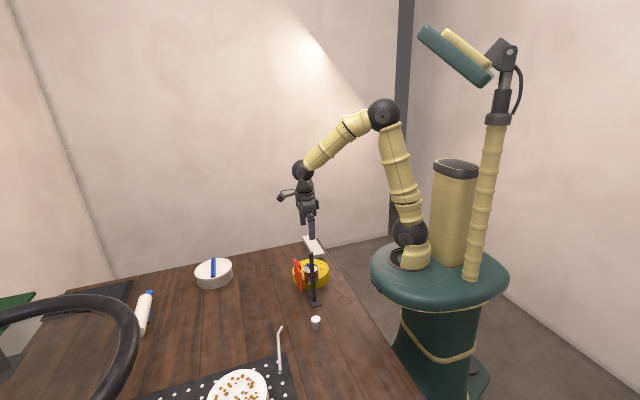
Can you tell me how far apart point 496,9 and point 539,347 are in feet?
6.840

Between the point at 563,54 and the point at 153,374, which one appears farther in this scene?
the point at 563,54

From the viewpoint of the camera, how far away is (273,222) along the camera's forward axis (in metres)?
2.562

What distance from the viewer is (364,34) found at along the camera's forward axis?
2.251m

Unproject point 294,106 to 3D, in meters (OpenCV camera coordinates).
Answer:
(-0.199, -0.730, 2.273)

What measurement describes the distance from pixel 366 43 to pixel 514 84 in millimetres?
1092

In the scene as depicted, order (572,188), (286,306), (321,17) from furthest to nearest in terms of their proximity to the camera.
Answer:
(321,17) > (572,188) > (286,306)

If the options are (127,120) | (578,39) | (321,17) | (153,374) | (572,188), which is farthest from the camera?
(321,17)

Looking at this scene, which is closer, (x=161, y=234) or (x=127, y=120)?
(x=127, y=120)

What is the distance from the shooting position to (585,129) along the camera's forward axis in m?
1.488

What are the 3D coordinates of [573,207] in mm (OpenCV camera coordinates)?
(1392, 41, 1599)

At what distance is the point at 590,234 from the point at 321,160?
1.583 m

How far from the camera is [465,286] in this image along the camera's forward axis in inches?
34.28

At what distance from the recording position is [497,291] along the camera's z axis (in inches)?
34.75

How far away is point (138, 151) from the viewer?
6.704 feet

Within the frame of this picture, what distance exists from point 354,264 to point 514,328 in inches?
47.54

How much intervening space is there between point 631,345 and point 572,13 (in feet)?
5.524

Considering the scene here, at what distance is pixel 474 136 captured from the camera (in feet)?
7.075

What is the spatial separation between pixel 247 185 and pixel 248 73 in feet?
2.764

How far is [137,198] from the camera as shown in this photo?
2147 millimetres

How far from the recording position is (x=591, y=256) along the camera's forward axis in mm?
1555

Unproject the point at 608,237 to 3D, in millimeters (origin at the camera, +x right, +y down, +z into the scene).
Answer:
(1455, 189, 1469)

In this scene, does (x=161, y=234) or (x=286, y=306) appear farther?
(x=161, y=234)
